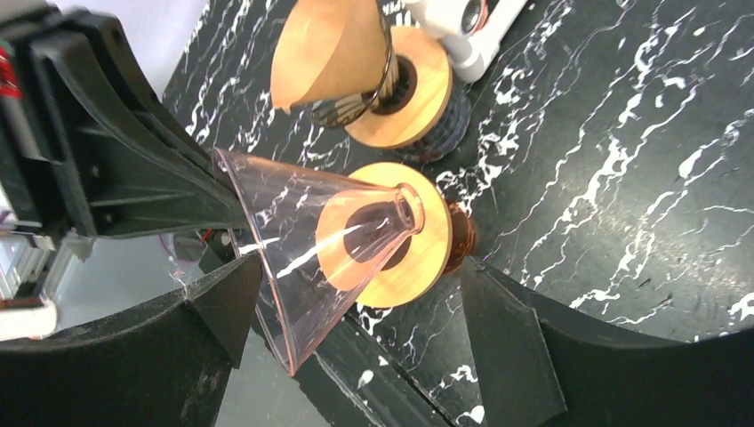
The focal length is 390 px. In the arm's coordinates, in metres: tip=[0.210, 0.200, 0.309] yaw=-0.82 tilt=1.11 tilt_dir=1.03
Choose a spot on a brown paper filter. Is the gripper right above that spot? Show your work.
Brown paper filter: pixel (328, 60)
Spot straight below the gripper: (504, 271)
Error right in the picture ≈ -0.067 m
Error up in the picture ≈ 0.145 m
Picture right, in the arm's axes = (cos(yaw), sin(yaw)) = (cos(-0.82), sin(-0.82)) = (0.682, -0.731)
Picture up, in the arm's axes = (-sin(yaw), cos(yaw)) = (0.731, 0.682)
Move = error right × picture right + error up × picture up = -0.067 × (0.682, -0.731) + 0.145 × (0.731, 0.682) = (0.060, 0.148) m
Goal = tip + move = (0.210, 0.200) + (0.060, 0.148) = (0.270, 0.348) m
Distance to move = √(0.060² + 0.148²) = 0.160 m
Lined up (within 0.02 m)? 0.160 ≥ 0.02, so no
